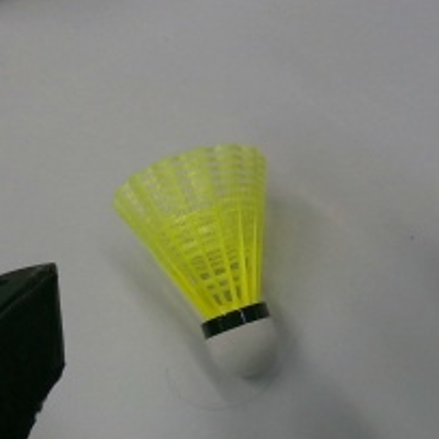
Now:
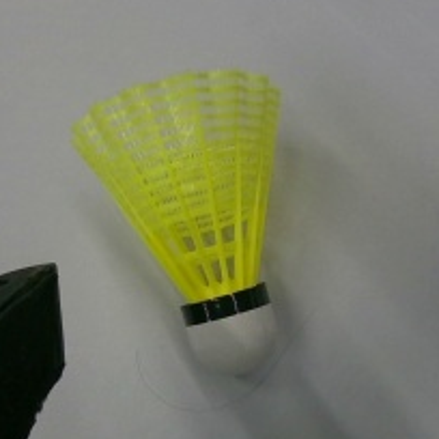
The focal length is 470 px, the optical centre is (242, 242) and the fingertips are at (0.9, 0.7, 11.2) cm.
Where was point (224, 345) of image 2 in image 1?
[236, 349]
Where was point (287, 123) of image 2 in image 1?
[272, 182]
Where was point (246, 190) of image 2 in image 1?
[246, 229]
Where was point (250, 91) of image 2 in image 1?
[244, 158]
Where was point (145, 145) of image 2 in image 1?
[170, 201]
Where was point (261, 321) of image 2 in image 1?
[264, 329]
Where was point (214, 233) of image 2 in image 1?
[223, 263]
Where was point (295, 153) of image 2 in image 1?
[281, 205]
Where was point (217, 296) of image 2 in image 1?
[228, 311]
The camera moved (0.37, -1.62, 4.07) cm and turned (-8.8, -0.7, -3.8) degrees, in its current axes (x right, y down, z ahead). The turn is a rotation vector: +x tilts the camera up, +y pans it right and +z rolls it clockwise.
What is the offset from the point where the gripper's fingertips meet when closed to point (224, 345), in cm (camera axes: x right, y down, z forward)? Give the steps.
In image 1: (236, 349)
Lens distortion: small
Without the rotation = (236, 349) rotated by (8.8, 0.7, 3.8) degrees = (237, 275)
Shift in y = 275 - 345 = -70 px
Pixels from centre = 275 - 242 = 33 px
Depth = (focal length * move down - pixels from centre * move ahead) / shift = (470 * (-1.62) - 33 * 4.07) / (-70) = (-761.4 - 134.31) / (-70) = -895.71 / (-70) = 12.8 cm
Right of the camera = (x - centre x) * depth / focal length = (224 - 242) * 12.8 / 470 = -0.5 cm
Down from the camera = (y - centre y) * depth / focal length = (345 - 242) * 12.8 / 470 = 2.8 cm
Offset = (right, down, depth) - fingertips = (-0.5, 2.8, 12.8) - (0.9, 0.7, 11.2) = (-1.4, 2.1, 1.6) cm
If I closed now, would that point be between the fingertips? no
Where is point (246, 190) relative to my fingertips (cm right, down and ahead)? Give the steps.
In image 1: (246, 229)
Lens distortion: small
Without the rotation = (246, 229) rotated by (8.8, 0.7, 3.8) degrees = (255, 156)
Shift in y = 156 - 190 = -34 px
Pixels from centre = 156 - 242 = -86 px
Depth = (focal length * move down - pixels from centre * move ahead) / shift = (470 * (-1.62) - (-86) * 4.07) / (-34) = (-761.4 - (-350.02)) / (-34) = -411.38 / (-34) = 12.1 cm
Right of the camera = (x - centre x) * depth / focal length = (246 - 242) * 12.1 / 470 = 0.1 cm
Down from the camera = (y - centre y) * depth / focal length = (190 - 242) * 12.1 / 470 = -1.3 cm
Offset = (right, down, depth) - fingertips = (0.1, -1.3, 12.1) - (0.9, 0.7, 11.2) = (-0.8, -2.0, 0.9) cm
If I closed now, would that point be between the fingertips? maybe
